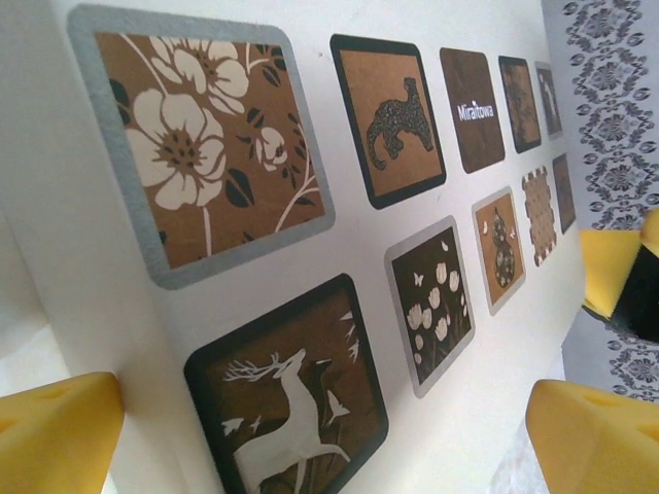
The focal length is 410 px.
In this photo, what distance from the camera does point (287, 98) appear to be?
0.318 feet

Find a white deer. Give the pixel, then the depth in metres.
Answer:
(301, 420), 0.094 metres

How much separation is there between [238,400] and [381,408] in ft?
0.15

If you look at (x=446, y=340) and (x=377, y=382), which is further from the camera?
(x=446, y=340)

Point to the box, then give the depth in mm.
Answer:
(484, 412), 150 mm

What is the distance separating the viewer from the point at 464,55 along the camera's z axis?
16.2 cm

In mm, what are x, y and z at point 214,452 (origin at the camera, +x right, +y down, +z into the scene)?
(-21, 40, 80)

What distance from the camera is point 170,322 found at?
0.249 feet

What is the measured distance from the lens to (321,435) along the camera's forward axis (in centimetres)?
9.8

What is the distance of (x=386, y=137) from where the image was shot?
0.12m

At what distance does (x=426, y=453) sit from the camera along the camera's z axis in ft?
0.41

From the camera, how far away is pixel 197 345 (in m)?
0.08

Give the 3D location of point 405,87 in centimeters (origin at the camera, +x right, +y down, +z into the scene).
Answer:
(2.7, -5.3, 13.1)

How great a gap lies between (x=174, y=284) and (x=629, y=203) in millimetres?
561

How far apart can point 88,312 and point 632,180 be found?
1.865ft

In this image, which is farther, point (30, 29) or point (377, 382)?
point (377, 382)

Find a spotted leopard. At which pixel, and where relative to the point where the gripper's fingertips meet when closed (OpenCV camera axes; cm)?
[391, 118], offset (2.0, -7.5, 3.1)

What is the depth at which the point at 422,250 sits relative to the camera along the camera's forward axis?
5.08 inches

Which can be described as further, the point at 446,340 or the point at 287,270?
the point at 446,340

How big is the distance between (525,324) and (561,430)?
106 mm
